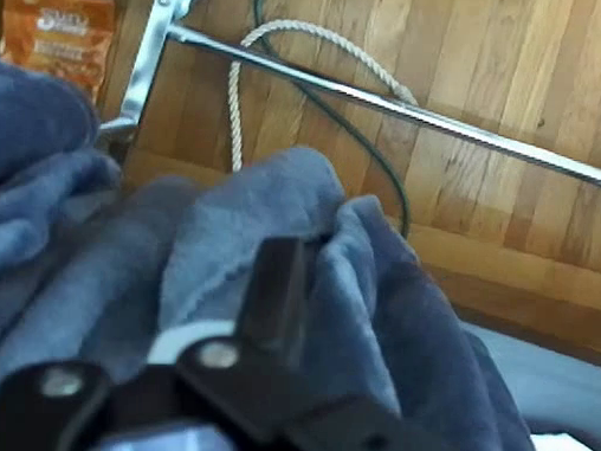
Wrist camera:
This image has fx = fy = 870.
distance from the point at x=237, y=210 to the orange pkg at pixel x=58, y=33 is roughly 789 mm
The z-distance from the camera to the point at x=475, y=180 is 1177 mm.
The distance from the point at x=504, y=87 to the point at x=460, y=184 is 145 mm.
